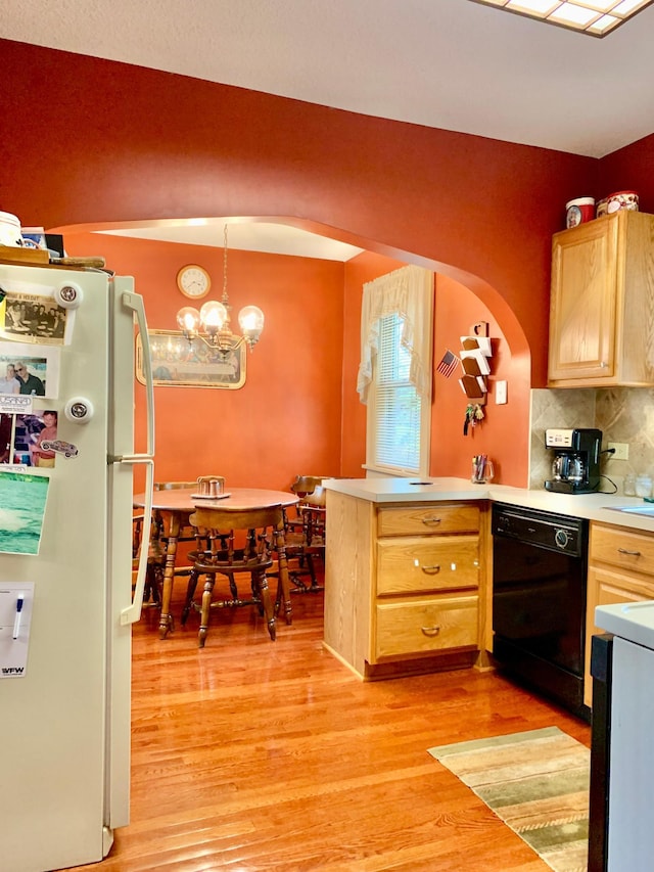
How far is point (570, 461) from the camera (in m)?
3.113
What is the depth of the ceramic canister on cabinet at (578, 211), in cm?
320.3
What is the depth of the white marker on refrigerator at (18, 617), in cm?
164.0
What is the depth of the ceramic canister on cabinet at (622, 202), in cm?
293.8
